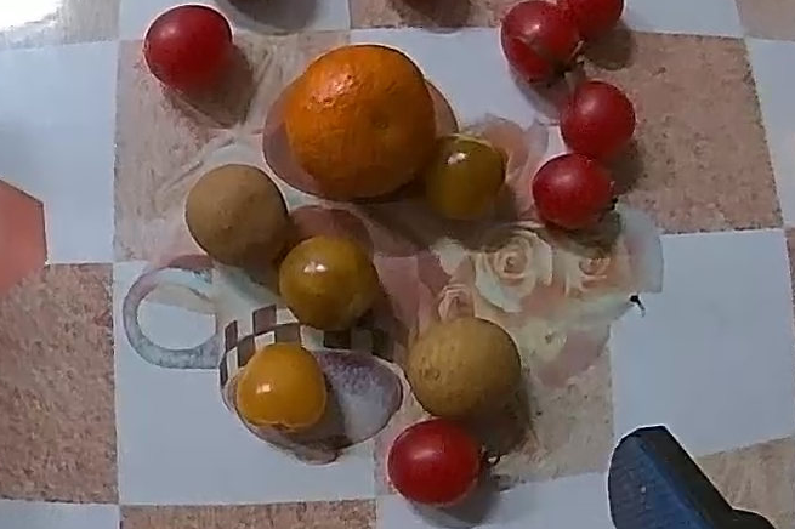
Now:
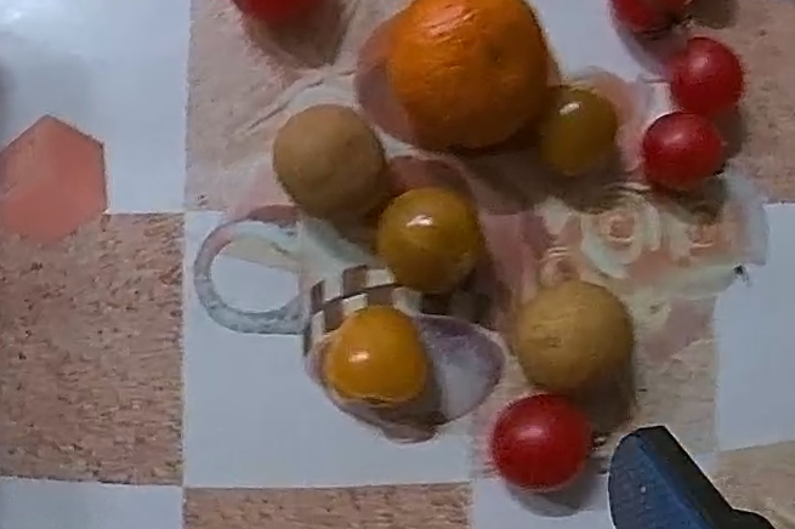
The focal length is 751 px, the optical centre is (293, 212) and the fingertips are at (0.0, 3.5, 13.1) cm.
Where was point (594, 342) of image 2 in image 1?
[477, 373]
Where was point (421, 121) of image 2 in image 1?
[316, 178]
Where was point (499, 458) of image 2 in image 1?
[397, 477]
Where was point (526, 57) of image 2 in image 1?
[407, 117]
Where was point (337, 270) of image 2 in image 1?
[248, 311]
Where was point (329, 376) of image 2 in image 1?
[239, 406]
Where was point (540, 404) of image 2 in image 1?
[433, 428]
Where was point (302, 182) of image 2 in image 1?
[212, 235]
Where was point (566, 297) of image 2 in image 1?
[453, 332]
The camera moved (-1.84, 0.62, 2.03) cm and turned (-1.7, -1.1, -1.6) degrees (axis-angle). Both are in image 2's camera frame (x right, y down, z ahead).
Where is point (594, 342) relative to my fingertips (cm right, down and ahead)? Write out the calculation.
Same point in image 1: (477, 373)
Lens distortion: too large to triangulate
Depth: about 14.6 cm
Right of the camera: about 6.3 cm
Down from the camera: about 2.7 cm
Offset = (right, down, depth) - fingertips = (6.3, 2.7, 14.6) - (0.0, 3.5, 13.1) = (6.3, -0.8, 1.5) cm
If I closed now, would that point be between the fingertips? no
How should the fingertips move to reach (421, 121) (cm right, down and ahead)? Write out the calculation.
Same point in image 1: (316, 178)
Lens distortion: small
Corrected for the turn = (316, 178) rotated by (1.7, 1.1, 1.6) degrees = (332, 156)
Shift in x = 332 - 421 = -89 px
Pixels from centre = 332 - 293 = 39 px
Depth = (focal length * move right - pixels from centre * move ahead) / shift = (751 * (-1.84) - 39 * 2.03) / (-89) = (-1381.84 - 79.17) / (-89) = -1461.01 / (-89) = 16.4 cm
Right of the camera = (x - centre x) * depth / focal length = (421 - 293) * 16.4 / 751 = 2.8 cm
Down from the camera = (y - centre y) * depth / focal length = (121 - 212) * 16.4 / 751 = -2.0 cm
Offset = (right, down, depth) - fingertips = (2.8, -2.0, 16.4) - (0.0, 3.5, 13.1) = (2.8, -5.5, 3.3) cm
If I closed now, would that point be between the fingertips? no
